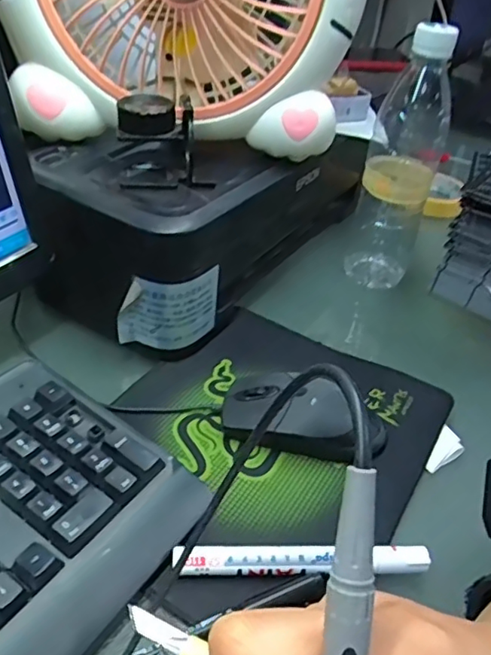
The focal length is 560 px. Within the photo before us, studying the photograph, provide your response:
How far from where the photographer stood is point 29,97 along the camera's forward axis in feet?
1.36

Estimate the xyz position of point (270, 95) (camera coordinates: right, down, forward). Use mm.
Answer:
(19, -175, 427)

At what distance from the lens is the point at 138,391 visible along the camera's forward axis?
412 mm

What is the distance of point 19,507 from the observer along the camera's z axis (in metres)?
0.30

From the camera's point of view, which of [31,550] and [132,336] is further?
[132,336]

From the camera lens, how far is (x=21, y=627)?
0.864 ft

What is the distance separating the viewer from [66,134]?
436mm

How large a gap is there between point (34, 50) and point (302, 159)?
8.51 inches

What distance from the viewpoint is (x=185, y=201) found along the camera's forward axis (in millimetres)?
399

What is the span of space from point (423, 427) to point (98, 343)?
0.26 meters

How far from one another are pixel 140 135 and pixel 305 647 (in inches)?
13.24

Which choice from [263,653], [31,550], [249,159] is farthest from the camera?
[249,159]

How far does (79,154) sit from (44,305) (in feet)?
0.44

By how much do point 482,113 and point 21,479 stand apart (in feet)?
3.20

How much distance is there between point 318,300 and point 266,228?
15.6cm

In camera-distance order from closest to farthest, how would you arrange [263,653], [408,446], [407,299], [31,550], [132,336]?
[263,653]
[31,550]
[408,446]
[132,336]
[407,299]

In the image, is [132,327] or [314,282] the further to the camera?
[314,282]

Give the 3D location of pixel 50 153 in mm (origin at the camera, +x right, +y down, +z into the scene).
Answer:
(-148, -133, 433)

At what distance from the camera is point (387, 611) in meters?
0.14

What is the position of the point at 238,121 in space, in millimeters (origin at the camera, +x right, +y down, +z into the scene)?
(-5, -159, 436)

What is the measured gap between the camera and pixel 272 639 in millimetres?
119

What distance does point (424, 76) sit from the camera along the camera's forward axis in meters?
0.45

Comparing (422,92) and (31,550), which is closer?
(31,550)
